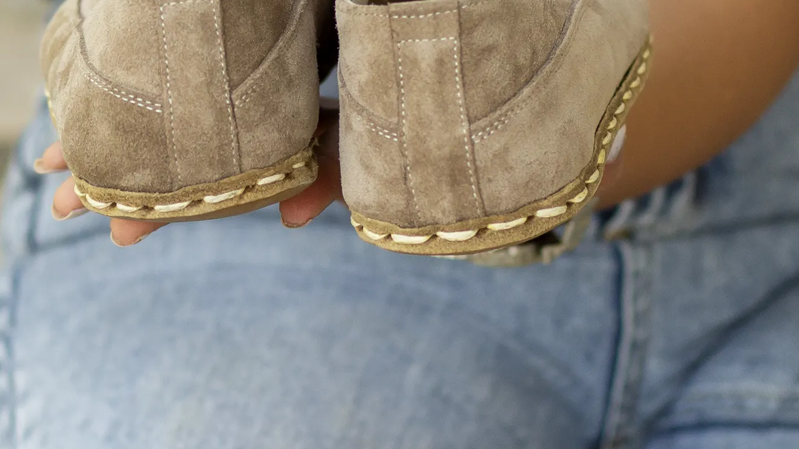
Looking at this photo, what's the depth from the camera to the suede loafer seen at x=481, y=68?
0.656m.

